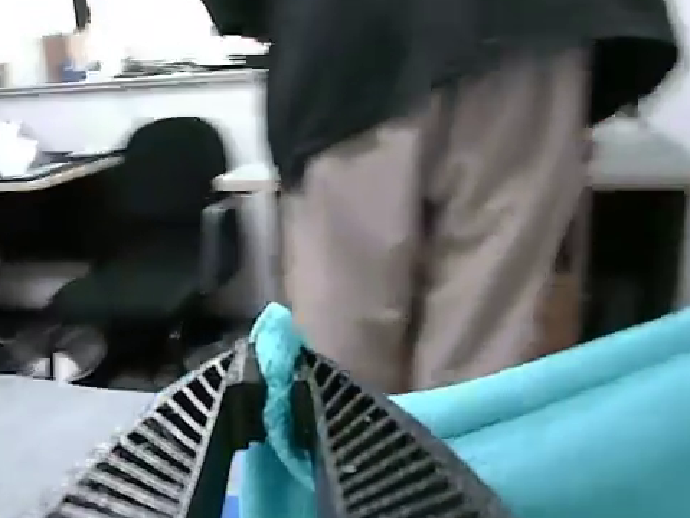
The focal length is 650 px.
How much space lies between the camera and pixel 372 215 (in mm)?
673

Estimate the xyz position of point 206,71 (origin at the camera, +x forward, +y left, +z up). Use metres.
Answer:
(2.367, 0.507, 0.691)

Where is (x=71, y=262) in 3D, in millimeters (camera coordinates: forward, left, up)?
(2485, 1063, -14)

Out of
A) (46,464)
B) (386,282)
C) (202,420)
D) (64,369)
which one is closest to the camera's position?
(202,420)

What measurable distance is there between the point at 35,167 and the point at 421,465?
97.45 inches

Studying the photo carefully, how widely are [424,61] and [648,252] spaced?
99.3 centimetres

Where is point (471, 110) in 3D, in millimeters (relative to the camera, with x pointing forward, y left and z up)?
(641, -122, 144)

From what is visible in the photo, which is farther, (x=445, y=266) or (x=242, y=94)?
(x=242, y=94)

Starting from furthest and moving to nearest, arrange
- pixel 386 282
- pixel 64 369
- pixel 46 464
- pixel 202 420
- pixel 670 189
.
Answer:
pixel 64 369 → pixel 670 189 → pixel 386 282 → pixel 46 464 → pixel 202 420

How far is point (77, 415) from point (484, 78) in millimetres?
495

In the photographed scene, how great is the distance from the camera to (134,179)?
2.307 metres

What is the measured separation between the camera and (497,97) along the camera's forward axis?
0.633 meters

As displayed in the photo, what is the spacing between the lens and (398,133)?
635 mm

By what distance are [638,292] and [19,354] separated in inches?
79.51

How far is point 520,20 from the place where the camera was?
604 mm

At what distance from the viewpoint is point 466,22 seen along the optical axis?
592 mm

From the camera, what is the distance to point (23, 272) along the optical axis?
2512 mm

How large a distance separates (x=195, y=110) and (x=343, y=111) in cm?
187.2

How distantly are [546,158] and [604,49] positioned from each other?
160 millimetres

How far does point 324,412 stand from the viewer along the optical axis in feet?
0.348

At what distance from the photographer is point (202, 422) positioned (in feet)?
0.347

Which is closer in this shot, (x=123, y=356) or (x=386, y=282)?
(x=386, y=282)

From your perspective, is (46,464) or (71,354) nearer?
(46,464)
